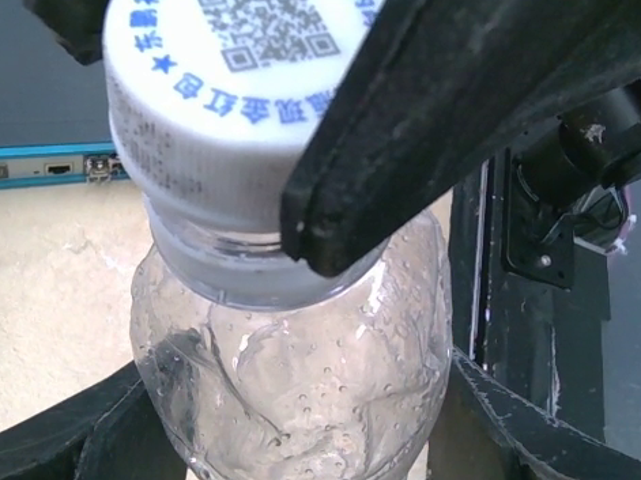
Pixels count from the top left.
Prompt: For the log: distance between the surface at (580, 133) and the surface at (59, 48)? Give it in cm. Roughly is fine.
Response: My estimate is 37 cm.

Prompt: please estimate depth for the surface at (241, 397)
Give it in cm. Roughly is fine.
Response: About 9 cm from the camera.

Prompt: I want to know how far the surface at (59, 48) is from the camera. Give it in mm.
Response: The camera is 371 mm from the surface at (59, 48).

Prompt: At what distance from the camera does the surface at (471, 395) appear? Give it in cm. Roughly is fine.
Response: I'd estimate 10 cm.

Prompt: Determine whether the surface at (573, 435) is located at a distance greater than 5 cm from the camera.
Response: Yes.

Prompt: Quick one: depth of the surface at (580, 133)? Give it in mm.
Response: Approximately 445 mm.

